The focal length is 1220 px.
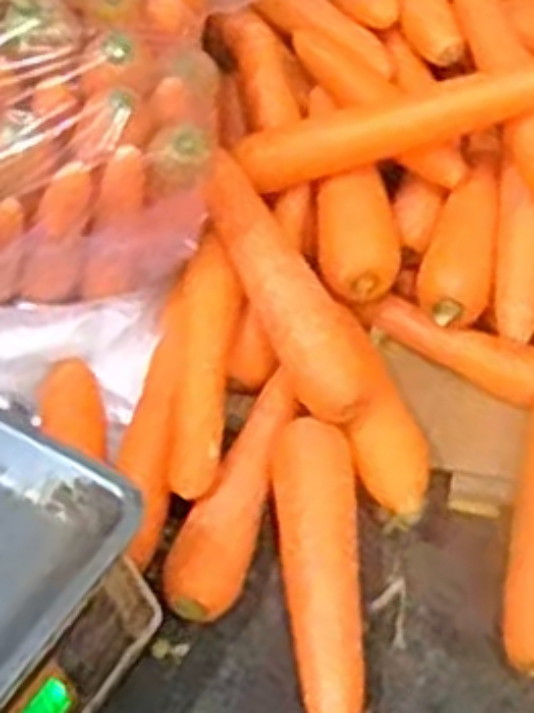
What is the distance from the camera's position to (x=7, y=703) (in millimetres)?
534

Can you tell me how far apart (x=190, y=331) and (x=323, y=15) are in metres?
0.235

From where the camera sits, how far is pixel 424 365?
0.706m

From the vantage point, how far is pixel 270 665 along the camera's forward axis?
1.981 ft

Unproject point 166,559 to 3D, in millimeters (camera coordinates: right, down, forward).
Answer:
(-48, 97, 618)

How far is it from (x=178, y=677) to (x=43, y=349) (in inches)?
7.77

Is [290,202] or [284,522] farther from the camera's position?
[290,202]

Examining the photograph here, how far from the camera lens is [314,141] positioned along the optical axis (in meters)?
0.682

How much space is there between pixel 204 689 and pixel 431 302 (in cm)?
22.8

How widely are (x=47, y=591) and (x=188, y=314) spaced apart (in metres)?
0.196

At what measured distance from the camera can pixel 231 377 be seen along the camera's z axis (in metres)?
0.681

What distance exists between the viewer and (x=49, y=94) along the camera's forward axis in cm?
62.0

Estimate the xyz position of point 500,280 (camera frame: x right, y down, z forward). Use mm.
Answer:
(125, -41, 648)

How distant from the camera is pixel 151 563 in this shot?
2.072 feet

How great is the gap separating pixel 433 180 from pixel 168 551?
0.257 meters

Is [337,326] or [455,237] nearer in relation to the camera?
[337,326]

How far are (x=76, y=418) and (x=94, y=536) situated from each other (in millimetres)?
165

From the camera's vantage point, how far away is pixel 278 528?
0.633m

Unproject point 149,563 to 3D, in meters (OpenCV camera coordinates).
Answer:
(-0.057, 0.101, 0.632)

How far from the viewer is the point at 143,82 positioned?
0.644m

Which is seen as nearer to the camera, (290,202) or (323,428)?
(323,428)
